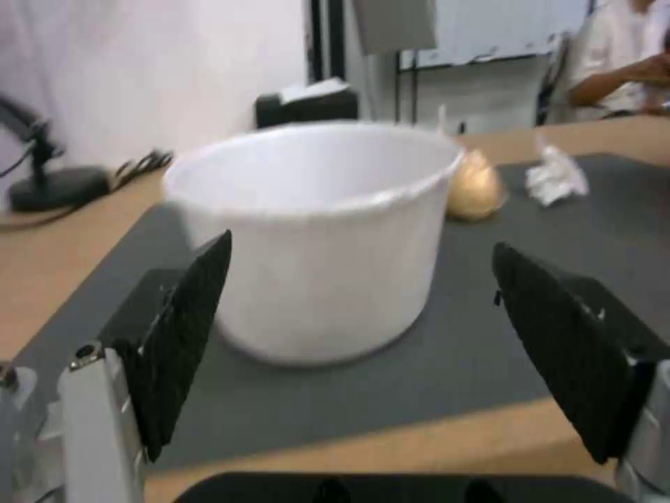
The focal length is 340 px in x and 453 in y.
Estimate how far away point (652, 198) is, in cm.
42.9
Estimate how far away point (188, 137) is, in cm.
75.4
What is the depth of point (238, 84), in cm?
74.2
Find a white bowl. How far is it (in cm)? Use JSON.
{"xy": [314, 231], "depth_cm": 19.1}
